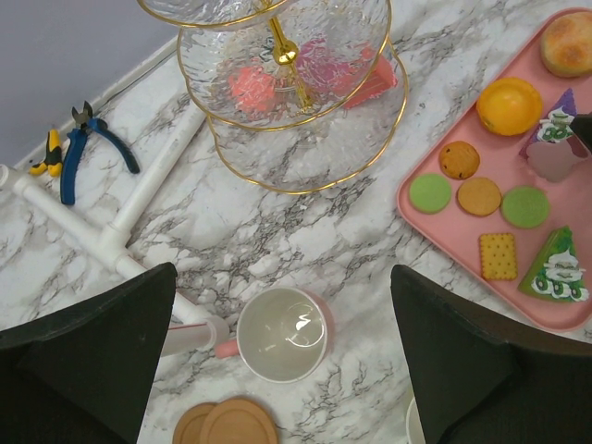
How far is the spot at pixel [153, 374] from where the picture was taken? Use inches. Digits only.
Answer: 5.0
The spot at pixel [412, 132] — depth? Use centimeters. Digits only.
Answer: 42.5
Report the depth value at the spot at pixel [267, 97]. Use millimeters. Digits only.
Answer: 389
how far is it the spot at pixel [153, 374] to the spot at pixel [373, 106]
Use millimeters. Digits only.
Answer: 398
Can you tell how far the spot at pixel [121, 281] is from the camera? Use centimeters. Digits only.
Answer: 47.3
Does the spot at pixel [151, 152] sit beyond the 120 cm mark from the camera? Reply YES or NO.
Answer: NO
